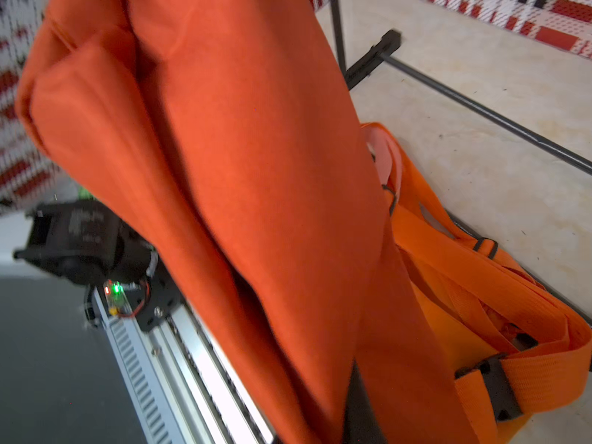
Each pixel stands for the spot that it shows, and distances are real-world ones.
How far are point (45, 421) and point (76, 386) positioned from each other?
0.160 feet

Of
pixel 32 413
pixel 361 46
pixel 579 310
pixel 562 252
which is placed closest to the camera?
pixel 579 310

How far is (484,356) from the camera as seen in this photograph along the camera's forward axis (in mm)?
227

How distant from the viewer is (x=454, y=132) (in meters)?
0.389

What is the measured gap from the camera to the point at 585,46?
40.0 centimetres

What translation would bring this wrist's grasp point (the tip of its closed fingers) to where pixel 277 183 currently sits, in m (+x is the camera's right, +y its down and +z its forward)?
(-0.015, -0.058, -0.032)

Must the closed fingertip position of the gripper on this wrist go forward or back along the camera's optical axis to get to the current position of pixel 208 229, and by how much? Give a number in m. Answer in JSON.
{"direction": "back", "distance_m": 0.029}

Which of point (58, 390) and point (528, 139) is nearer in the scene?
point (528, 139)

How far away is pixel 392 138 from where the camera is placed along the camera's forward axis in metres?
0.348

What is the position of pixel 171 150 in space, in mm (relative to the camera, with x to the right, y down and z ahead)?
(-30, -17, 65)

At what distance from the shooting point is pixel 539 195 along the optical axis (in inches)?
12.53

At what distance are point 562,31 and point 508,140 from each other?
27.6cm

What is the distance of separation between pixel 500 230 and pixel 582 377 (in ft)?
0.597

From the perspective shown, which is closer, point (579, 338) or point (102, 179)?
point (102, 179)

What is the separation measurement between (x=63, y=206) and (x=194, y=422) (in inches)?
11.37

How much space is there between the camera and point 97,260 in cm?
31.7

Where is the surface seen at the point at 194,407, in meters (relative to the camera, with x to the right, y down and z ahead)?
(-0.127, 0.220, 0.334)

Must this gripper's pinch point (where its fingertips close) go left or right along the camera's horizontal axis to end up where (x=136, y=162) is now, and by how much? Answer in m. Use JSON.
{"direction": "left", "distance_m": 0.047}

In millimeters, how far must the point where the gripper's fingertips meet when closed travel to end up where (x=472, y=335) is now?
228

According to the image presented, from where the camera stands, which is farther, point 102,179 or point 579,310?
point 579,310

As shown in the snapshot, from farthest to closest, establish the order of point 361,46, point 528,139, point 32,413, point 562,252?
point 361,46, point 32,413, point 528,139, point 562,252

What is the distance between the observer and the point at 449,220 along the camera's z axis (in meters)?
0.312

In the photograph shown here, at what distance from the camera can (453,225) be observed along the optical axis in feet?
1.016

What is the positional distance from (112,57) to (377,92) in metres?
0.489

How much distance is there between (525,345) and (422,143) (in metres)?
0.291

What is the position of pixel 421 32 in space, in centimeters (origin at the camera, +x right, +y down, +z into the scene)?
(26.9, -37.6, 49.9)

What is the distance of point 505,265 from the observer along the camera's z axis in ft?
0.850
